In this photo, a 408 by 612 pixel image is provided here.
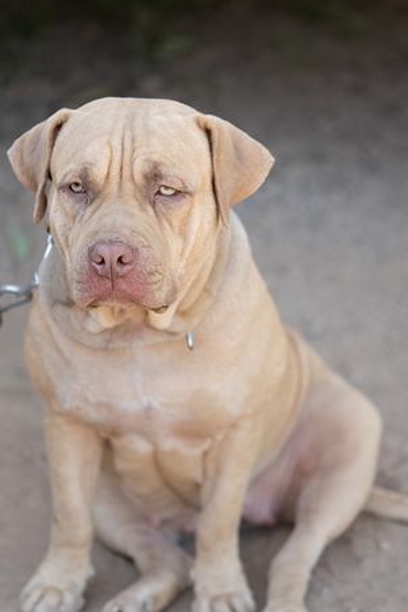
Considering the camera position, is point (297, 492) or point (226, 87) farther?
point (226, 87)

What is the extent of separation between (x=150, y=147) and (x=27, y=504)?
187 centimetres

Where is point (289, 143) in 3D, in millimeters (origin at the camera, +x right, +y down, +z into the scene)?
(540, -1020, 7240)

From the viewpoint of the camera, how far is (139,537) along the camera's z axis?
4300 millimetres

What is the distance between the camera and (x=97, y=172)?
11.0 feet

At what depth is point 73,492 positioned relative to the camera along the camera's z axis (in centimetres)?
390

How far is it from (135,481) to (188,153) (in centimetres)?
130

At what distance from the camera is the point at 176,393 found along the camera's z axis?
3692mm

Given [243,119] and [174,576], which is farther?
[243,119]

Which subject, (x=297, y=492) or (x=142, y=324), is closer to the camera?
(x=142, y=324)

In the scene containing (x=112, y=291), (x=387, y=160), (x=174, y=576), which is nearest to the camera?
(x=112, y=291)

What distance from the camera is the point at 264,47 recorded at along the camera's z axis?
7548 mm

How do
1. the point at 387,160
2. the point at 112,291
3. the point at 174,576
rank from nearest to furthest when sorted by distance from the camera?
1. the point at 112,291
2. the point at 174,576
3. the point at 387,160

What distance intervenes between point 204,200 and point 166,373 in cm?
58

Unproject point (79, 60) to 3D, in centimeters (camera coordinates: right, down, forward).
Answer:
(-81, -160, 752)

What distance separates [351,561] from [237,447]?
32.2 inches

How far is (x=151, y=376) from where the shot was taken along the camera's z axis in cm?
369

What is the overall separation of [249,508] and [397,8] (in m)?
4.25

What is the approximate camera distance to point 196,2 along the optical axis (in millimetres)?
7640

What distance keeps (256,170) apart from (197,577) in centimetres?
146

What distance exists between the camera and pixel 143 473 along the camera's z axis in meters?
4.05

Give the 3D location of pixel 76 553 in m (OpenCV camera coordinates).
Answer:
(-0.44, 0.86, 4.00)

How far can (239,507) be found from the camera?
399 centimetres
